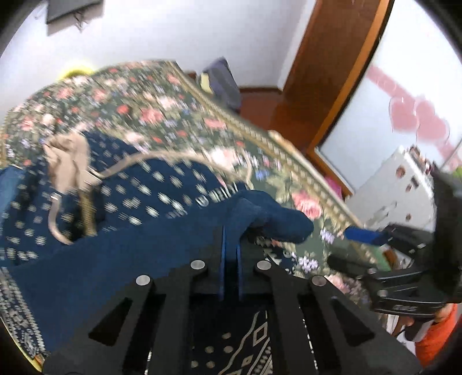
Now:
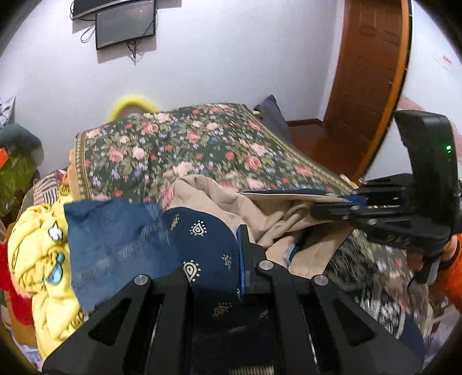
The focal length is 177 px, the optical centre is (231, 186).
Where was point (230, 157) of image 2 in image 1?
[121, 111]
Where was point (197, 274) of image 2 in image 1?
on the gripper
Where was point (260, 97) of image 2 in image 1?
[210, 60]
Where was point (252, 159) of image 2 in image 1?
[152, 112]
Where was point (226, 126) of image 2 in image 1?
[133, 80]
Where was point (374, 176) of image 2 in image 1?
[333, 147]
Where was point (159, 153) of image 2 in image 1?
[66, 116]
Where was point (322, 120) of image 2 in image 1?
[282, 87]
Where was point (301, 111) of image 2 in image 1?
[259, 77]
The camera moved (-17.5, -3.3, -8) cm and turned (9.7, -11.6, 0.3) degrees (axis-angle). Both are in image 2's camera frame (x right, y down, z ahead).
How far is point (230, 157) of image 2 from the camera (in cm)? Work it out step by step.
Same point in image 1: (121, 111)
Lens distortion: too large to triangulate
Depth by eye: about 47.1 cm
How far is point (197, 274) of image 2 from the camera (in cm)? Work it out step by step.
Same point in image 1: it moves with the camera, so can't triangulate
Depth by eye: about 7.5 cm
